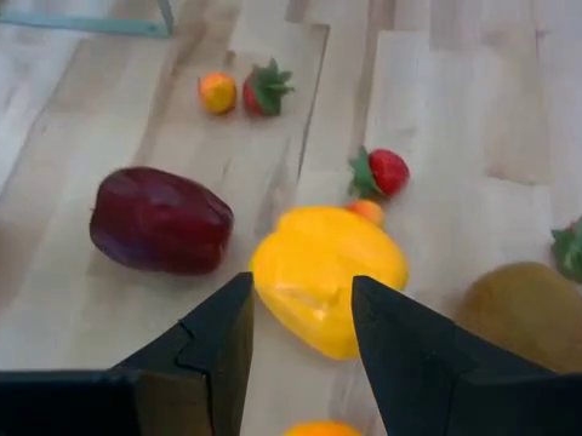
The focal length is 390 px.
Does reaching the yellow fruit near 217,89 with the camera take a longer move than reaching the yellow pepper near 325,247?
yes

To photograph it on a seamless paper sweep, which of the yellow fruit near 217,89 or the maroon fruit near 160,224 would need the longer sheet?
the maroon fruit

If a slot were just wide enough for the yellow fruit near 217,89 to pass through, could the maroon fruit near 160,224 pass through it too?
no

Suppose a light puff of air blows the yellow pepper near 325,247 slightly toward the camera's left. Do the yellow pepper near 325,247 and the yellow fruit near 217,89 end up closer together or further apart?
closer together

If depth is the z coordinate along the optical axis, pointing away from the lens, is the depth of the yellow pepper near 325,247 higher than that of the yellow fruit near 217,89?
no

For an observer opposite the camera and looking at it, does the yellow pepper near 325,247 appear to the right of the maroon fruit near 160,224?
no

